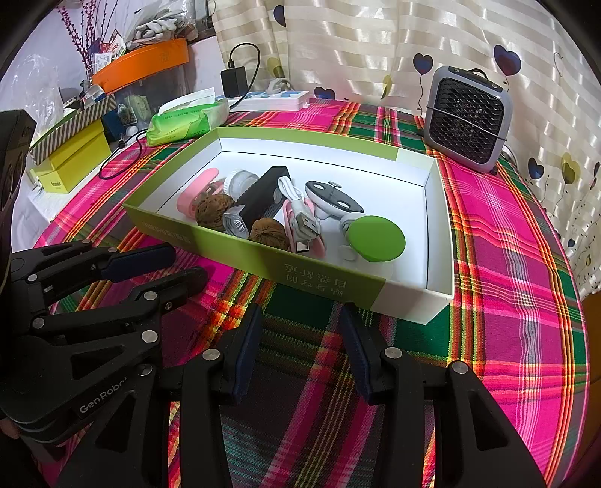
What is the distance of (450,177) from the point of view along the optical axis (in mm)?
221

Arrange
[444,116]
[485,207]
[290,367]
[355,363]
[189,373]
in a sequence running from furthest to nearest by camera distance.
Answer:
[444,116] → [485,207] → [290,367] → [355,363] → [189,373]

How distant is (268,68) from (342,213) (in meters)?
0.45

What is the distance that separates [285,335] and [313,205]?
91 mm

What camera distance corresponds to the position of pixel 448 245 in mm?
116

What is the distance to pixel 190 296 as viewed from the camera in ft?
0.43

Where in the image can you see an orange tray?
(141, 64)

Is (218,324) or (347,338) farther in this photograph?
(218,324)

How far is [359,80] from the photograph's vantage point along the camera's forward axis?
1.196ft

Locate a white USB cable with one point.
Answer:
(301,210)

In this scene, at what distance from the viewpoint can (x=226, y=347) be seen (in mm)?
81

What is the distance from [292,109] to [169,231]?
33.5 cm

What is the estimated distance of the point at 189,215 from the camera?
0.17 metres

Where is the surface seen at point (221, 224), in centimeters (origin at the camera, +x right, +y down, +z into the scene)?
(-5.4, -1.9, 15.3)

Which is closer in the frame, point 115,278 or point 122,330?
point 122,330

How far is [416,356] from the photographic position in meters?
0.11

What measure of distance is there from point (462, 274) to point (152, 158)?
16.02 inches

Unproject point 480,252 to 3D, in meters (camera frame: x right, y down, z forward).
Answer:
(0.152, 0.001, 0.151)

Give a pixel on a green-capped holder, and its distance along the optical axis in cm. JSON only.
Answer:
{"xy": [376, 238], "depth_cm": 12.5}

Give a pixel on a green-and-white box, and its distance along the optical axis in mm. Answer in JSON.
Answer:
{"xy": [331, 278], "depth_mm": 114}

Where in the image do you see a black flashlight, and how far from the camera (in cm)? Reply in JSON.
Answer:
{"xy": [263, 201], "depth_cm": 15.8}

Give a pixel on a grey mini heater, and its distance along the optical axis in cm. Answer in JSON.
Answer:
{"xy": [468, 118], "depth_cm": 19.8}

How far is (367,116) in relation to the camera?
0.35 metres
